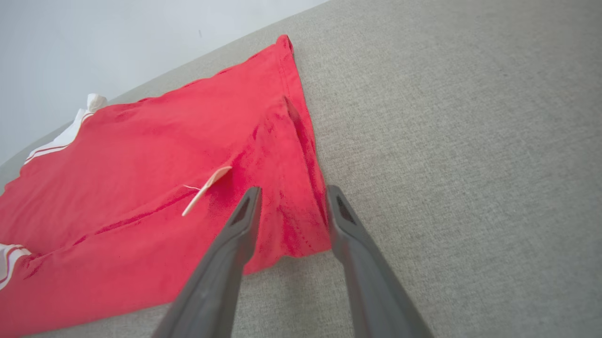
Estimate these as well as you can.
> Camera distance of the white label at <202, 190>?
around 16 cm
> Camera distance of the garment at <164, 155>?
around 21 cm
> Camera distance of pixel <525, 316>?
around 9 cm
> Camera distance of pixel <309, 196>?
around 14 cm
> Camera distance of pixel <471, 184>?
around 13 cm
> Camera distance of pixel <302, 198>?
around 14 cm
